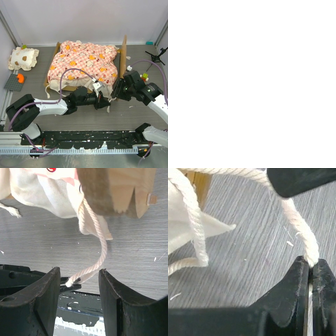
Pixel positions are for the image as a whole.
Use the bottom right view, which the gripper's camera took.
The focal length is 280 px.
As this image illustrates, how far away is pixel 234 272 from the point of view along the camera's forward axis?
28.3 centimetres

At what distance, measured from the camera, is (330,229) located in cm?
33.4

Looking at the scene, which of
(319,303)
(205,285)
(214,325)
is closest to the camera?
(214,325)

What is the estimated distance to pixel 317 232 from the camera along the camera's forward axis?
0.327 metres

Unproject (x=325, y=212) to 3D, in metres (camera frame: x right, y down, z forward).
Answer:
(0.092, -0.049, 0.341)

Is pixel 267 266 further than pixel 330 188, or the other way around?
pixel 330 188

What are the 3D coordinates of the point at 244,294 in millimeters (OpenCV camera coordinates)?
(-6, 40, 278)

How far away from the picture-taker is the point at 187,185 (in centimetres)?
14.6

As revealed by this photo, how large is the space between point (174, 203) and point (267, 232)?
165 millimetres

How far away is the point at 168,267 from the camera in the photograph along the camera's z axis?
0.262 m

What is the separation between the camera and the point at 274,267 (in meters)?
0.296

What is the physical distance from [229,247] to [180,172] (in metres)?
0.149

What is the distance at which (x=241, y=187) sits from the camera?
0.320 m

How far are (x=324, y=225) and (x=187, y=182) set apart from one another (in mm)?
221

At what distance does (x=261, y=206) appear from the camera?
31.7 centimetres

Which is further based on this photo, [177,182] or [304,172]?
[177,182]

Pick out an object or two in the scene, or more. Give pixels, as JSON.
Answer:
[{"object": "rough twisted cord", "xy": [298, 222]}]

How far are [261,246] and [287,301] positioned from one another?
0.213 meters
